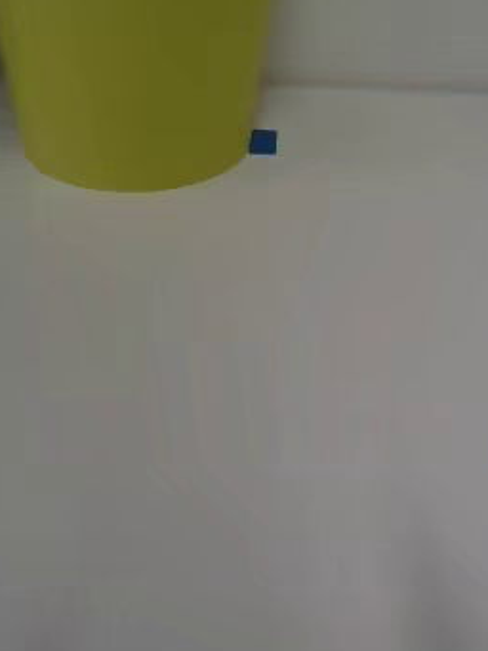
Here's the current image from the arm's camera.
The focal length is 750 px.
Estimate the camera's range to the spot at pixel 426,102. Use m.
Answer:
0.57
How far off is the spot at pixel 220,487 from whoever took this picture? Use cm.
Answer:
29
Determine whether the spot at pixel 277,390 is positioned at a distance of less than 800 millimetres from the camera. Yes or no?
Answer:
yes
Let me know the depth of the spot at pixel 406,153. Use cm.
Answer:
50
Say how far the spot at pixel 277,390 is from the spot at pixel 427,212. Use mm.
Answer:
175
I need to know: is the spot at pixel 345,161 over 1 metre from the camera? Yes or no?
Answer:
no
